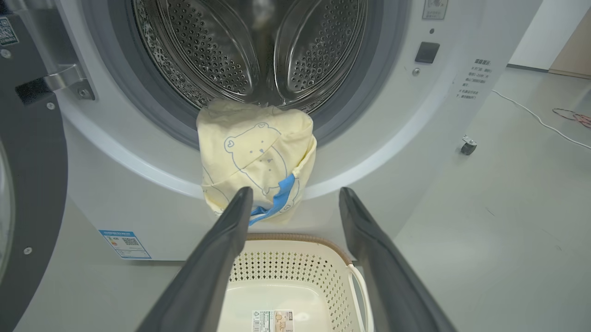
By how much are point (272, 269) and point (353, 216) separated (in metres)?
0.45

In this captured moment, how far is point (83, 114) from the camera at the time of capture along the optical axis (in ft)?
0.89

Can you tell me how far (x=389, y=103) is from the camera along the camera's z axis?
0.940 ft

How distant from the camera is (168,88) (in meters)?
0.31

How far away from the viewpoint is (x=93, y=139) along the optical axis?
11.16 inches

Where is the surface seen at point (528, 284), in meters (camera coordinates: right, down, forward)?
(0.590, 0.305, 0.533)

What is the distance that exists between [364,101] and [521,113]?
6.252ft

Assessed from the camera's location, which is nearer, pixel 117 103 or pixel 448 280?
pixel 117 103

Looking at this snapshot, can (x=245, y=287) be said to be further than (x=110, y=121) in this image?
Yes

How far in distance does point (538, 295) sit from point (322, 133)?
2.289 ft

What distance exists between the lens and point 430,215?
2.259 feet

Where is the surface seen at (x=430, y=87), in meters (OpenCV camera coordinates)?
(0.164, -0.093, 0.267)

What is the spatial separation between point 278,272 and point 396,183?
0.31 m

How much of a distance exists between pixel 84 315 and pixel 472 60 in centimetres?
75.9

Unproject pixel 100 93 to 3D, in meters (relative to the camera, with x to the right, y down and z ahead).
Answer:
(-0.233, -0.085, 0.259)

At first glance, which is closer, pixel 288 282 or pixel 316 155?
pixel 316 155

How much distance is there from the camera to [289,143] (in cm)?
29.2

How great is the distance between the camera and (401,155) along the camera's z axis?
12.50 inches

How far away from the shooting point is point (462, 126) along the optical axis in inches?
11.46

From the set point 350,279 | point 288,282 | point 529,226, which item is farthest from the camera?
point 529,226

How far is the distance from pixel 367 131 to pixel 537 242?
0.76 m

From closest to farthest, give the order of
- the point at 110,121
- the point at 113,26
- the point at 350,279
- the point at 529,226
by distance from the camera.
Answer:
the point at 113,26, the point at 110,121, the point at 350,279, the point at 529,226

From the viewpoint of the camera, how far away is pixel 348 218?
0.09 m
